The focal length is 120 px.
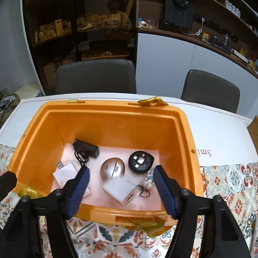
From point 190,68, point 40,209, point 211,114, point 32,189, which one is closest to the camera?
point 40,209

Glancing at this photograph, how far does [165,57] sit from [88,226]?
2.988ft

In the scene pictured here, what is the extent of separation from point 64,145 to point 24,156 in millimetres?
147

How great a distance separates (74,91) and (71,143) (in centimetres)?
31.4

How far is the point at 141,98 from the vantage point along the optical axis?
47.4cm

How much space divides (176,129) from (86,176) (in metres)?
0.17

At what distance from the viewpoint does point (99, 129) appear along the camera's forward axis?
25.7cm

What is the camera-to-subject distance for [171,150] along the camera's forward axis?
217mm

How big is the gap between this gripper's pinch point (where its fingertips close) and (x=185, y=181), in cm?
9.1

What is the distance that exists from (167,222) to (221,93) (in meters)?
0.61

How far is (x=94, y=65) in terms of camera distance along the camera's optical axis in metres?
0.47

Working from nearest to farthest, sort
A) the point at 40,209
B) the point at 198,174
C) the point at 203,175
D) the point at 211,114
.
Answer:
the point at 40,209 → the point at 198,174 → the point at 203,175 → the point at 211,114

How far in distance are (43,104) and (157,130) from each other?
9.88 inches

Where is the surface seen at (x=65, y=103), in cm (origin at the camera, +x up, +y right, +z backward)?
(5.1, -12.4, -21.6)

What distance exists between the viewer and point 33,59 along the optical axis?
658 millimetres

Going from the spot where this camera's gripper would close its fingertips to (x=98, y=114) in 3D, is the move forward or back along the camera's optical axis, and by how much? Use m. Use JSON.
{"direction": "forward", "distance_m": 0.098}

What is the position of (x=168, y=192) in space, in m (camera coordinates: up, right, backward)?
(-0.043, 0.028, -0.073)

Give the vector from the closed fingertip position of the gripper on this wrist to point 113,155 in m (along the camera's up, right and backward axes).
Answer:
(-0.021, -0.030, -0.169)

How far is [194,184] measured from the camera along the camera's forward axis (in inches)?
5.05

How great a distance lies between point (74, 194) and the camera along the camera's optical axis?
6.7cm

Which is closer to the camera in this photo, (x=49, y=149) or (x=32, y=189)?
(x=32, y=189)

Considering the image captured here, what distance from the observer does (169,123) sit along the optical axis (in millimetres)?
229

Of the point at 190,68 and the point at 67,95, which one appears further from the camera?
the point at 190,68

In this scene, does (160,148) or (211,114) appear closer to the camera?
(160,148)

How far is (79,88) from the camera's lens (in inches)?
20.05

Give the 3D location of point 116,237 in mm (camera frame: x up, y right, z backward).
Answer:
(-224, -21, -179)

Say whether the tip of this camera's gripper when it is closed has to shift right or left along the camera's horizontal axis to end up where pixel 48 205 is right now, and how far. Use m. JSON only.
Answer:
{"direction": "left", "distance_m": 0.041}
